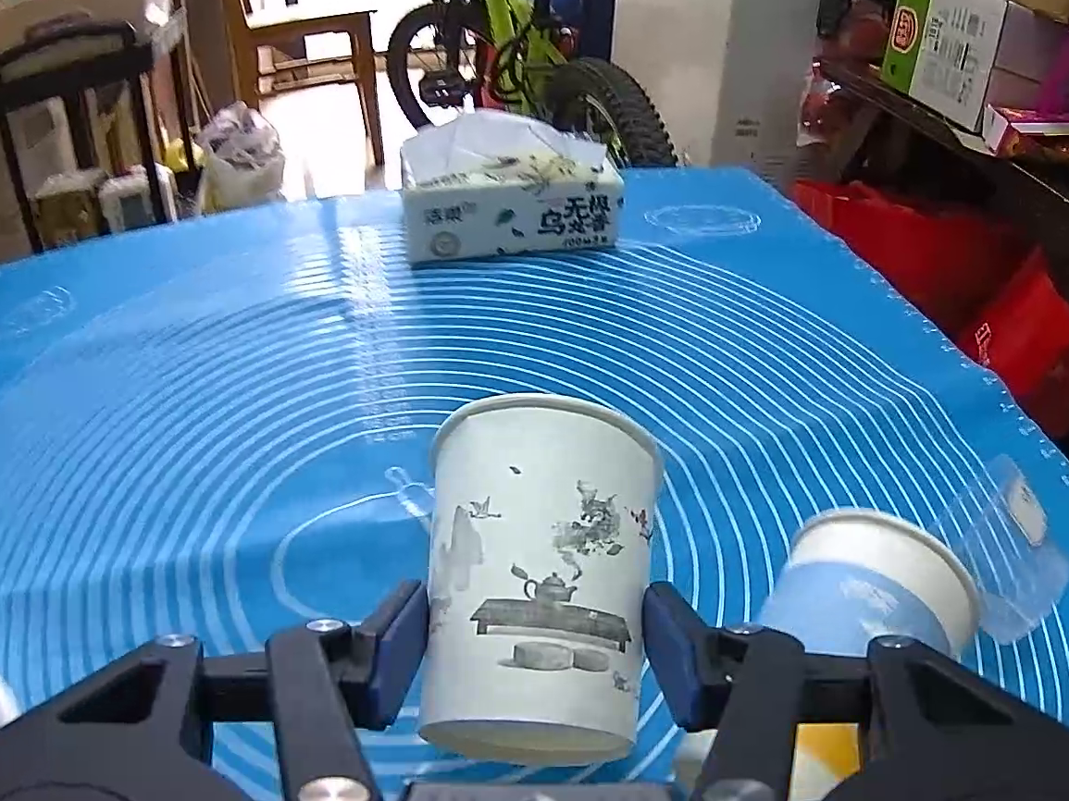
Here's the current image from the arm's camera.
Input: Suppose a sound pulse were emitted from the camera. Which would it hit sooner, the bicycle or the white cup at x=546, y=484?
Output: the white cup
Input: Which of the bicycle or the white cup would a wiper moving downward from the image's top border reach sooner?
Output: the bicycle
Input: If a background remover erased everything farther away than the nearer of the bicycle and the white cup, would the bicycle be erased?
Output: yes
